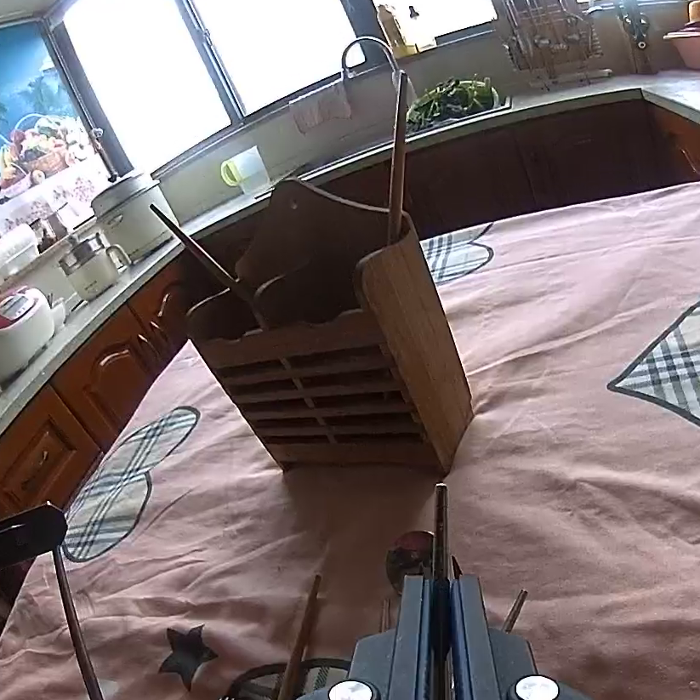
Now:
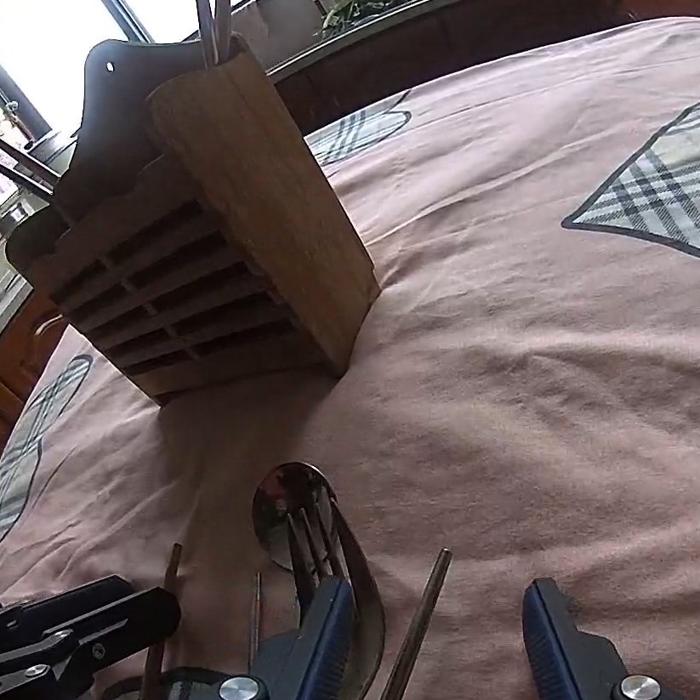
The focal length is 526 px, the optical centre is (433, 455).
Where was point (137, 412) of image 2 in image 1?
[260, 470]
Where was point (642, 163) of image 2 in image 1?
[670, 341]
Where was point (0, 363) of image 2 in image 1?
[64, 383]
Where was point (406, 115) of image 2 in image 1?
[489, 251]
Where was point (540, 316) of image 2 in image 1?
[587, 455]
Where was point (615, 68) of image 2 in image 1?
[663, 236]
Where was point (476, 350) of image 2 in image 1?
[544, 473]
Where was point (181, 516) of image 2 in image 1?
[311, 557]
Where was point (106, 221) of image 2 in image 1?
[298, 337]
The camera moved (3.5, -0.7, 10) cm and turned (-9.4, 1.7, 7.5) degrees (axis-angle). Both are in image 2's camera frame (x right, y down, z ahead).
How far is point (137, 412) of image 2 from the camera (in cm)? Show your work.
In image 1: (260, 470)
Lens distortion: too large to triangulate
Estimated depth ~ 28.3 cm
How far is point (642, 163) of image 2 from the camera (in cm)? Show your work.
In image 1: (670, 341)
Lens distortion: too large to triangulate
Estimated depth ~ 22.0 cm
